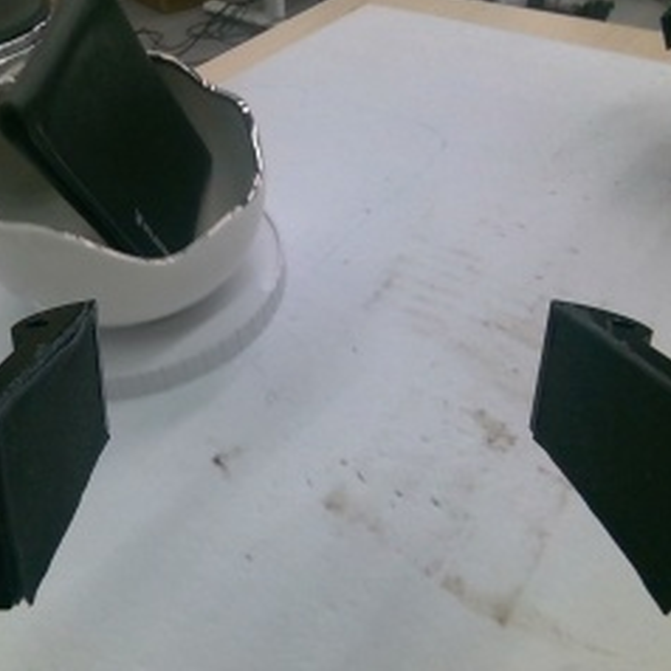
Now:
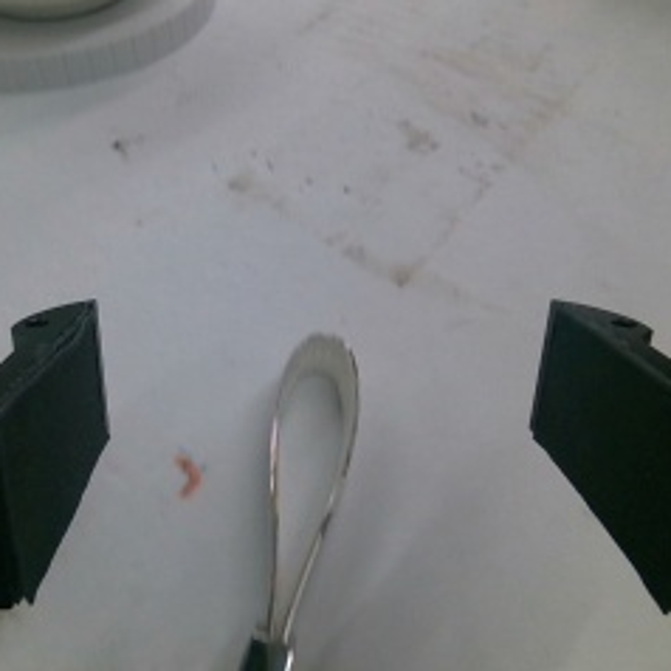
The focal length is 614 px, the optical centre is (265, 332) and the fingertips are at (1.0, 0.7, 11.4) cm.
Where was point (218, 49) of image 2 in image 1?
[295, 332]
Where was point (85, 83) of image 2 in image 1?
[180, 384]
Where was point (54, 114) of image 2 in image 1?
[157, 423]
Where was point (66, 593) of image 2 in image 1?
out of view
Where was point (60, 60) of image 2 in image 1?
[159, 372]
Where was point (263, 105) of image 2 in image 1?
[345, 400]
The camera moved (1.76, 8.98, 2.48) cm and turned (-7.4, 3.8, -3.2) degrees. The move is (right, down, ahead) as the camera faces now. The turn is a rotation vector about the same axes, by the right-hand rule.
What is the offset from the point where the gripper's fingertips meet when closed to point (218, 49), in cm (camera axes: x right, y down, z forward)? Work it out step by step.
In image 1: (295, 332)
Lens distortion: small
With the camera's turn undone = (295, 332) rotated by (7.4, -3.8, 3.2) degrees = (256, 253)
Parallax in y = 253 - 49 = 204 px
Pixels from centre = 253 - 332 = -79 px
Depth = (focal length * move down - pixels from centre * move ahead) / parallax = (614 * 8.98 - (-79) * 2.48) / 204 = (5513.72 - (-195.92)) / 204 = 5709.64 / 204 = 28.0 cm
Right of the camera = (x - centre x) * depth / focal length = (218 - 265) * 28.0 / 614 = -2.1 cm
Down from the camera = (y - centre y) * depth / focal length = (49 - 332) * 28.0 / 614 = -12.9 cm
Offset = (right, down, depth) - fingertips = (-2.1, -12.9, 28.0) - (1.0, 0.7, 11.4) = (-3.1, -13.6, 16.6) cm
Between the fingers? no
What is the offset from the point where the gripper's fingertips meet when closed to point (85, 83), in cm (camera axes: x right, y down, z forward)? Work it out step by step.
In image 1: (180, 384)
Lens distortion: small
With the camera's turn undone = (180, 384) rotated by (7.4, -3.8, 3.2) degrees = (138, 299)
Parallax in y = 299 - 83 = 216 px
Pixels from centre = 299 - 332 = -33 px
Depth = (focal length * move down - pixels from centre * move ahead) / parallax = (614 * 8.98 - (-33) * 2.48) / 216 = (5513.72 - (-81.84)) / 216 = 5595.56 / 216 = 25.9 cm
Right of the camera = (x - centre x) * depth / focal length = (85 - 265) * 25.9 / 614 = -7.6 cm
Down from the camera = (y - centre y) * depth / focal length = (83 - 332) * 25.9 / 614 = -10.5 cm
Offset = (right, down, depth) - fingertips = (-7.6, -10.5, 25.9) - (1.0, 0.7, 11.4) = (-8.6, -11.2, 14.5) cm
Between the fingers? no
